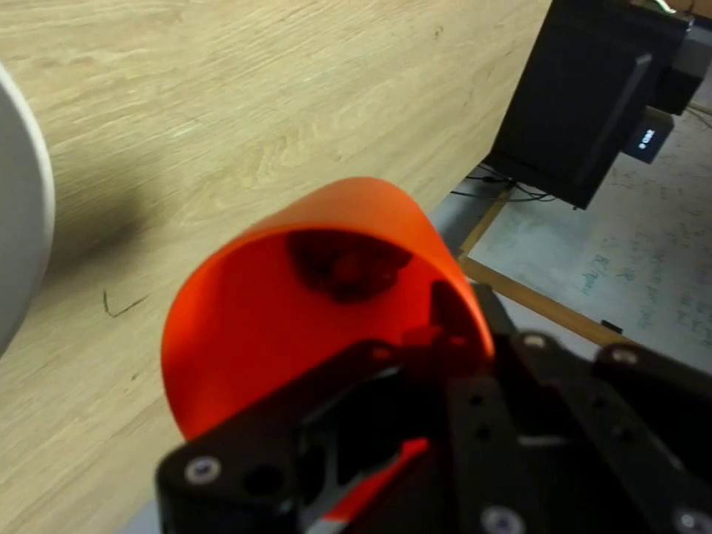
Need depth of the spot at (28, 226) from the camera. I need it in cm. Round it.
About 16 cm.
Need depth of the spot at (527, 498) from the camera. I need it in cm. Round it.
About 7 cm.
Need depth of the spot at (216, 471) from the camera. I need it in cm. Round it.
About 8 cm.
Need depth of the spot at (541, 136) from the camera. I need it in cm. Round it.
About 130 cm.
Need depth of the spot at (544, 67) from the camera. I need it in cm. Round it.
About 121 cm.
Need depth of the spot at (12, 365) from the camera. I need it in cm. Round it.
About 27 cm.
